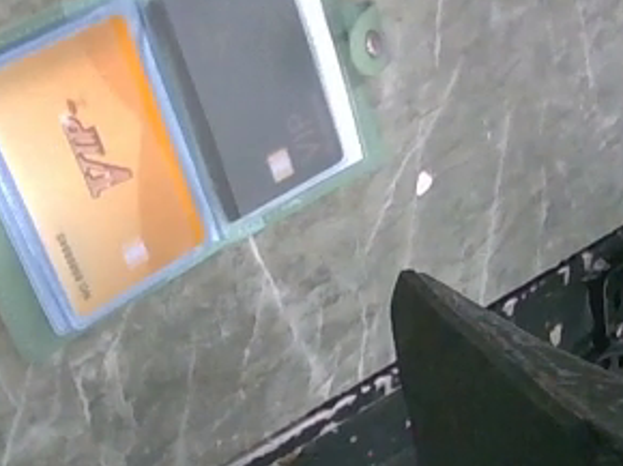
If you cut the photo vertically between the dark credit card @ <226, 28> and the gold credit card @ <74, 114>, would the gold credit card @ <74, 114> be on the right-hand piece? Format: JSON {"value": "no"}
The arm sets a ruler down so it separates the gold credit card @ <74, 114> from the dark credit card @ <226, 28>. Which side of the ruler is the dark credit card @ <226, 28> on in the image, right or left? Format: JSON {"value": "right"}
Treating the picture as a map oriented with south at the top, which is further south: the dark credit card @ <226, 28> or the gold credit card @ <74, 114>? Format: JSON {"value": "the dark credit card"}
